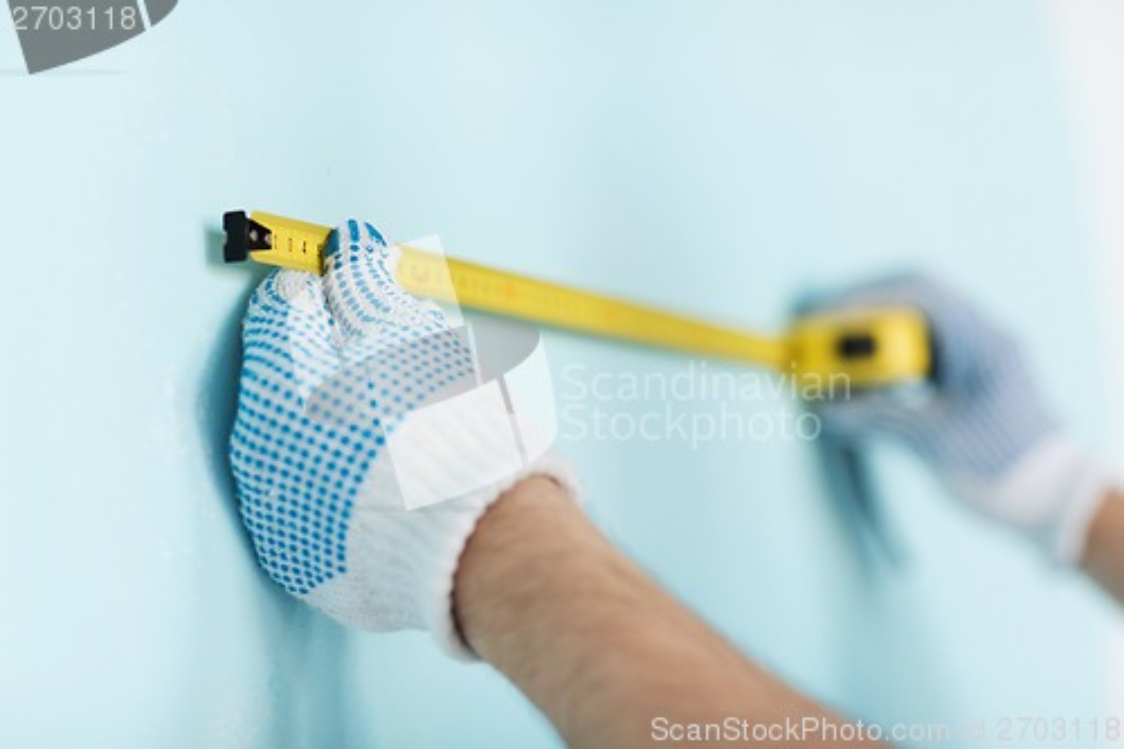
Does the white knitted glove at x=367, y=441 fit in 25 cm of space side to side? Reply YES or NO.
YES.
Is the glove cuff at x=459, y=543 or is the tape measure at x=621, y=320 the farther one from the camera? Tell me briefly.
the tape measure
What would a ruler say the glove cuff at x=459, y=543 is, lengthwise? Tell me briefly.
It's 8.9 cm long.
